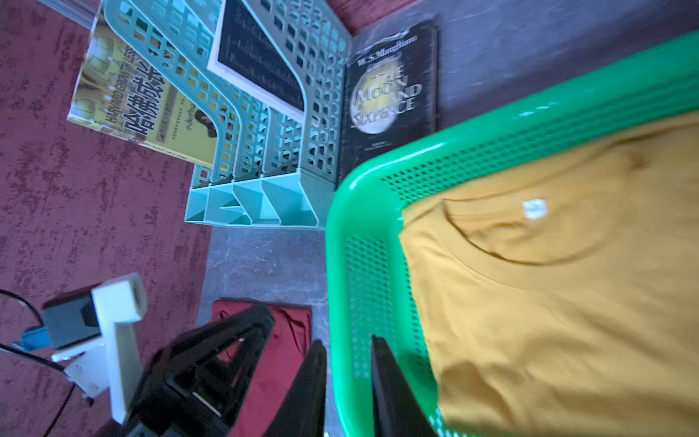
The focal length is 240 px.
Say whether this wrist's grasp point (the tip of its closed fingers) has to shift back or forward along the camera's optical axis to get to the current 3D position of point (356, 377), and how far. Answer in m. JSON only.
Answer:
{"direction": "forward", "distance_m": 0.148}

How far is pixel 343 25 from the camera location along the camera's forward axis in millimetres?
458

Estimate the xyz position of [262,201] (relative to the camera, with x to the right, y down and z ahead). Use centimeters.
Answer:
(-15.9, -2.5, 47.3)

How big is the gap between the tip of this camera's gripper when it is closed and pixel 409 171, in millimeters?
191

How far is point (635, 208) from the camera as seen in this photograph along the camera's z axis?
0.192m

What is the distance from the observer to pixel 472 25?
32.0 cm

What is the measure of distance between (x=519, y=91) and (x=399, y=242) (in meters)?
0.208

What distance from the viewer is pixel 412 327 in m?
0.296

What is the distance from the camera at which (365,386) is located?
247 mm

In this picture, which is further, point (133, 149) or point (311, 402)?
point (133, 149)

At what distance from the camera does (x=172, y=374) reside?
0.583 feet

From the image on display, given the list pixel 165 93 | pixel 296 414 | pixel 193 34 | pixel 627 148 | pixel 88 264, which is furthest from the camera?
pixel 88 264

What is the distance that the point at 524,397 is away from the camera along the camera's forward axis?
20.4 cm

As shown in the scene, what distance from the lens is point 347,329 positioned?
0.254 m

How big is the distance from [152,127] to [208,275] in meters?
0.334

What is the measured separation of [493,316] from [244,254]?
0.466m

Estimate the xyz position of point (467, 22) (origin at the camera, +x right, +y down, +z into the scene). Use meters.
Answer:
(0.162, -0.239, 0.324)

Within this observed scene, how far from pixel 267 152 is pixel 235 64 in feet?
0.383

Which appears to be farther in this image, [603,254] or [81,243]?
[81,243]

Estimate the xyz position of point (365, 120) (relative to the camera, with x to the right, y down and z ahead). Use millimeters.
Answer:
(31, -134, 373)

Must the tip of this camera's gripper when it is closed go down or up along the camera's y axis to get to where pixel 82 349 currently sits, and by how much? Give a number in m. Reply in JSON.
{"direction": "down", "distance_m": 0.036}

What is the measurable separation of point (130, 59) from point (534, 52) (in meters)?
0.589

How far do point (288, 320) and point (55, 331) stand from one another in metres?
0.273

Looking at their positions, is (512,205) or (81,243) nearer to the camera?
(512,205)

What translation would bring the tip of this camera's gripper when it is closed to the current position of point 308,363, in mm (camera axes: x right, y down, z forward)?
(-13, -6, -15)

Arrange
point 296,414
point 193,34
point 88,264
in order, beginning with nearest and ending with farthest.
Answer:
point 296,414, point 193,34, point 88,264

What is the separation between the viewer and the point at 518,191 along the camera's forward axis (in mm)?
236
